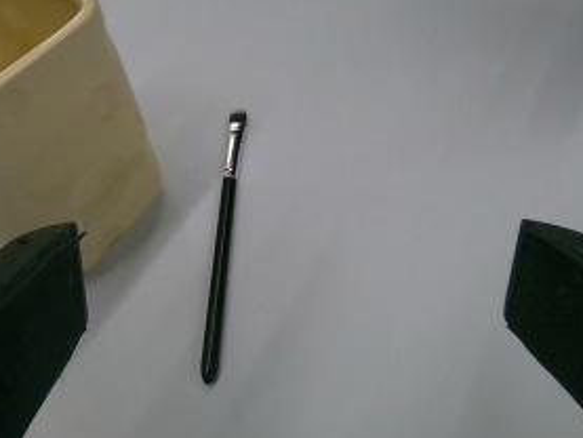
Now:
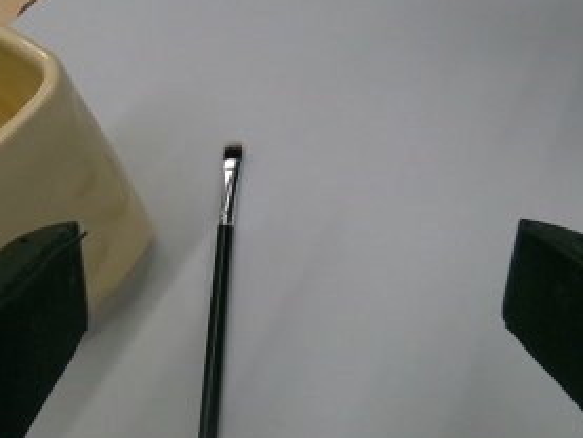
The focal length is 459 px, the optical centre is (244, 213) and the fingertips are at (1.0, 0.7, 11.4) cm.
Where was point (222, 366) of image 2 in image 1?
[224, 308]
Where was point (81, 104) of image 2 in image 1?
[108, 37]
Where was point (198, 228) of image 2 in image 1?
[204, 181]
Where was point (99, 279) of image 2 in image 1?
[114, 213]
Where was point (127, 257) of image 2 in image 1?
[138, 202]
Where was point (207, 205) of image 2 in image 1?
[213, 162]
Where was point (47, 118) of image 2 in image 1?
[81, 38]
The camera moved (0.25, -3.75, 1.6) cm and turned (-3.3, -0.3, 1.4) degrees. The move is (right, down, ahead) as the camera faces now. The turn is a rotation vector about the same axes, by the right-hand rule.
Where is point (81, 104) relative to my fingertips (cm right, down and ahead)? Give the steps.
Same point in image 1: (108, 37)
Lens distortion: small
Corrected for the turn = (108, 37) rotated by (3.3, 0.3, -1.4) degrees = (103, 10)
Shift in y = 10 − 104 = -94 px
Pixels from centre = 10 − 213 = -203 px
Depth = (focal length × move down − pixels from centre × move ahead) / shift = (459 × (-3.75) − (-203) × 1.6) / (-94) = (-1721.25 − (-324.8)) / (-94) = -1396.45 / (-94) = 14.9 cm
Right of the camera = (x − centre x) × depth / focal length = (81 − 244) × 14.9 / 459 = -5.3 cm
Down from the camera = (y − centre y) × depth / focal length = (104 − 213) × 14.9 / 459 = -3.5 cm
Offset = (right, down, depth) − fingertips = (-5.3, -3.5, 14.9) − (1.0, 0.7, 11.4) = (-6.3, -4.2, 3.5) cm
If I closed now, would that point be between the fingertips? no
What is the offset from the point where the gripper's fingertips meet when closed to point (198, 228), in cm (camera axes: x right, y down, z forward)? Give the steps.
Same point in image 1: (204, 181)
Lens distortion: small
Corrected for the turn = (204, 181) rotated by (3.3, 0.3, -1.4) degrees = (205, 155)
Shift in y = 155 − 228 = -73 px
Pixels from centre = 155 − 213 = -58 px
Depth = (focal length × move down − pixels from centre × move ahead) / shift = (459 × (-3.75) − (-58) × 1.6) / (-73) = (-1721.25 − (-92.8)) / (-73) = -1628.45 / (-73) = 22.3 cm
Right of the camera = (x − centre x) × depth / focal length = (198 − 244) × 22.3 / 459 = -2.2 cm
Down from the camera = (y − centre y) × depth / focal length = (228 − 213) × 22.3 / 459 = 0.7 cm
Offset = (right, down, depth) − fingertips = (-2.2, 0.7, 22.3) − (1.0, 0.7, 11.4) = (-3.2, 0.0, 10.9) cm
If I closed now, would that point be between the fingertips? no
